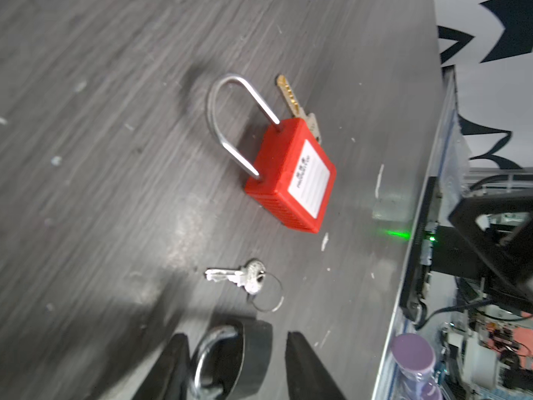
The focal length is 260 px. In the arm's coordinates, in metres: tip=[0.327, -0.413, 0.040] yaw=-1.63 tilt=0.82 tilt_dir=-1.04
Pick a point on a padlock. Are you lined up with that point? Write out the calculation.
Padlock: at (236, 346)
Spot straight below the gripper: (207, 333)
Offset right in the picture ≈ 0.013 m
Offset up in the picture ≈ -0.009 m
Picture right, in the arm's axes = (cos(yaw), sin(yaw)) = (cos(-1.63), sin(-1.63)) = (-0.059, -0.998)
Picture up, in the arm's axes = (-sin(yaw), cos(yaw)) = (0.998, -0.059)
Move = offset right × picture right + offset up × picture up = 0.013 × (-0.059, -0.998) + (-0.009) × (0.998, -0.059) = (-0.010, -0.012) m
Target = tip + move = (0.327, -0.413) + (-0.010, -0.012) = (0.317, -0.425) m
Length of the move = √((-0.010)² + (-0.012)²) = 0.016 m
Lined up (within 0.02 m)? 0.016 < 0.02, so yes
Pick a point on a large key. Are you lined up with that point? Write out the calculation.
Large key: at (296, 109)
Spot straight below the gripper: (207, 333)
Offset right in the picture ≈ 0.065 m
Offset up in the picture ≈ 0.098 m
Picture right, in the arm's axes = (cos(yaw), sin(yaw)) = (cos(-1.63), sin(-1.63)) = (-0.059, -0.998)
Picture up, in the arm's axes = (-sin(yaw), cos(yaw)) = (0.998, -0.059)
Move = offset right × picture right + offset up × picture up = 0.065 × (-0.059, -0.998) + 0.098 × (0.998, -0.059) = (0.094, -0.071) m
Target = tip + move = (0.327, -0.413) + (0.094, -0.071) = (0.421, -0.484) m
Length of the move = √(0.094² + (-0.071)²) = 0.118 m
Lined up (within 0.02 m)? 0.118 ≥ 0.02, so no
